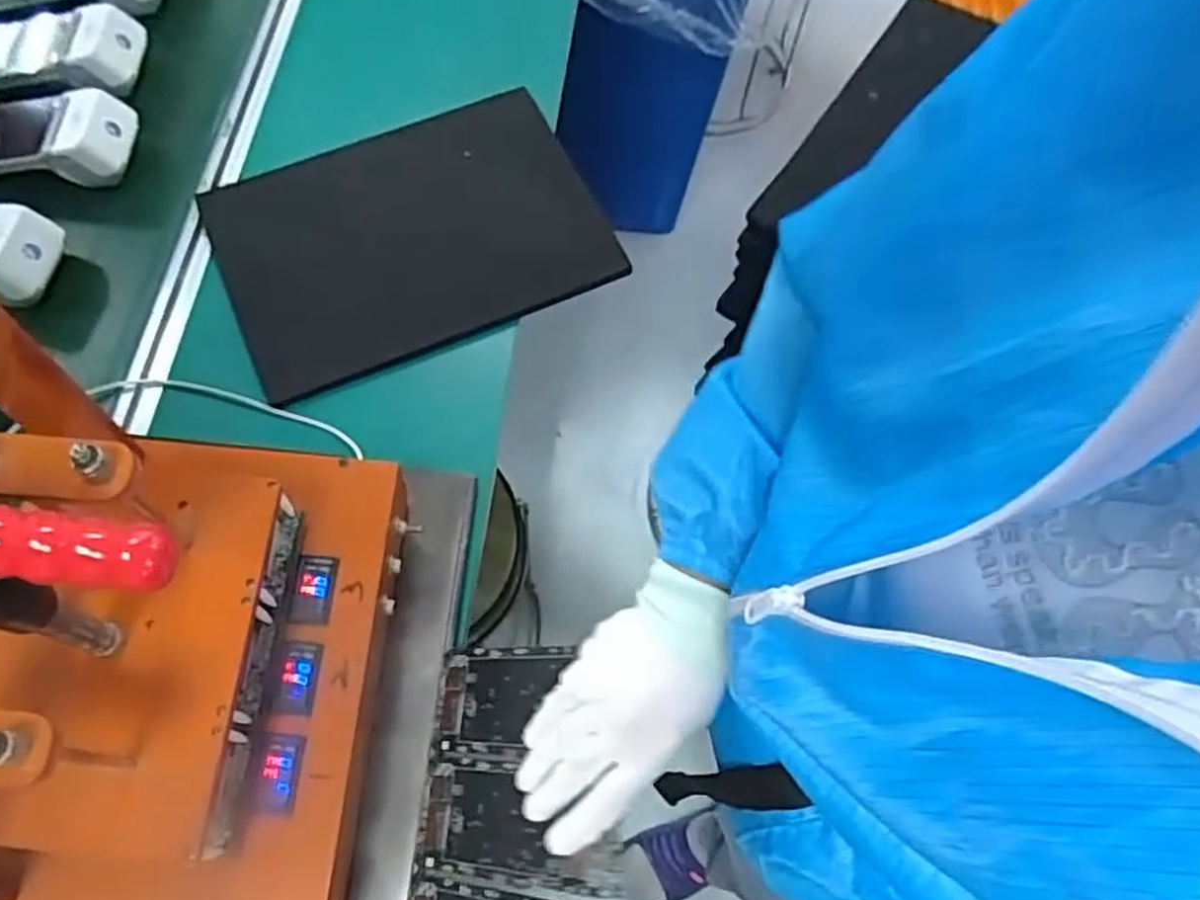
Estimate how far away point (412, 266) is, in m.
0.720
